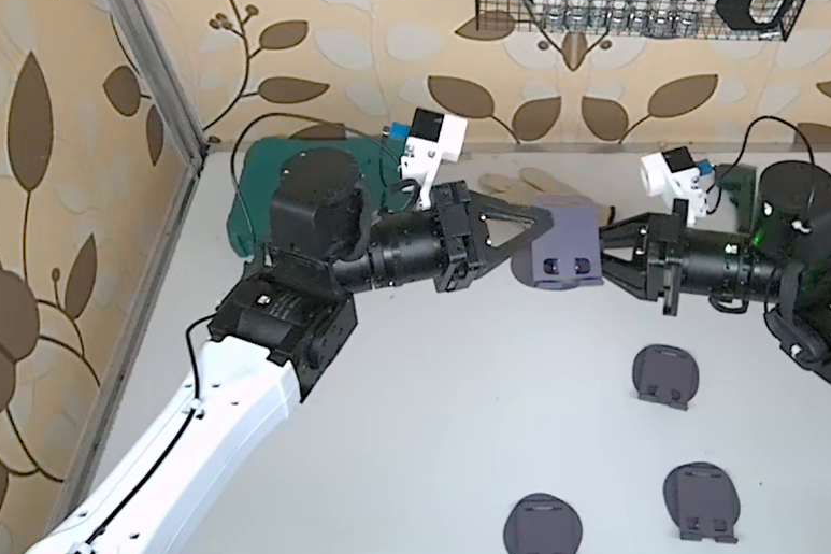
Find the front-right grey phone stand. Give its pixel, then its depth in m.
(700, 498), 0.880 m
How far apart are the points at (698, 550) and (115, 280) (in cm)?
80.8
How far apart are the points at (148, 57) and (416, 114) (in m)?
0.64
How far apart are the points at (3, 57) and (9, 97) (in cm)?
4.2
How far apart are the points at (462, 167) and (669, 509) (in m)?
0.59
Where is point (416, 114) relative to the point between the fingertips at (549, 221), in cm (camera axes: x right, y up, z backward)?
-11.1, 8.9, 0.8
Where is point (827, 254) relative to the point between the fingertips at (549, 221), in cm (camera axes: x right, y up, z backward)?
21.1, -2.6, 6.0
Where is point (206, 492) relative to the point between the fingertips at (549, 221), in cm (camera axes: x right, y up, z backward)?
-21.2, -16.4, 19.5
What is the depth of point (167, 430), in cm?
47.9
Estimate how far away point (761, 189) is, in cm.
60.8
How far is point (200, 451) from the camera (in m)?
0.47
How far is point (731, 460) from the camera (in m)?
0.91
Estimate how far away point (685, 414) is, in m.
0.94
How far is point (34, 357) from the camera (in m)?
0.89
